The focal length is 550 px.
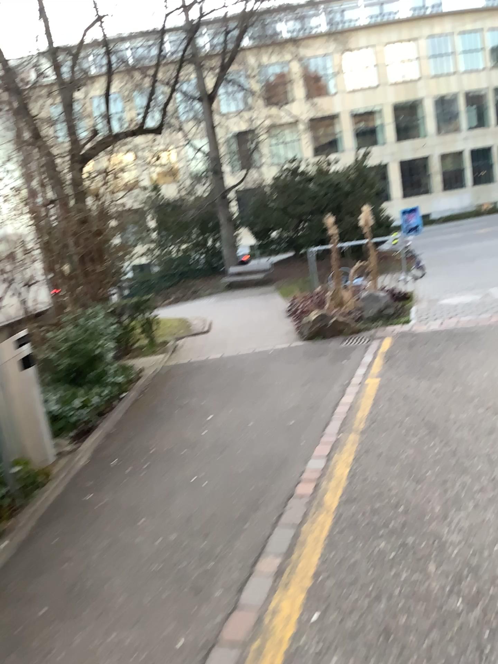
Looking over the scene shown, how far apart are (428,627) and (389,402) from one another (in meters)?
2.73

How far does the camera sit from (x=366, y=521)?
285 centimetres

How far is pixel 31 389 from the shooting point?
4191 mm

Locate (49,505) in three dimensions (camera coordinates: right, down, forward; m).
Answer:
(-1.30, 1.19, 3.60)

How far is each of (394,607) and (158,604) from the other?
1013 mm

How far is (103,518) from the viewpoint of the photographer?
333cm

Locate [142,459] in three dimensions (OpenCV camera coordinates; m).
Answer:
(-0.82, 1.04, 4.27)

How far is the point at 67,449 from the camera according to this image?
4.44 metres

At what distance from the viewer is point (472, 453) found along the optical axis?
3.41 meters

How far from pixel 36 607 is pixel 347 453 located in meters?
2.10

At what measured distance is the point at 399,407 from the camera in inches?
176

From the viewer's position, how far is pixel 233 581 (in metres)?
2.53

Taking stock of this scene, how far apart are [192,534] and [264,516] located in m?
0.41

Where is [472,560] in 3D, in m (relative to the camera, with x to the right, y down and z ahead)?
(0.96, 1.01, 2.36)

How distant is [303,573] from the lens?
8.18ft

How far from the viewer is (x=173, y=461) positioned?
13.5 feet
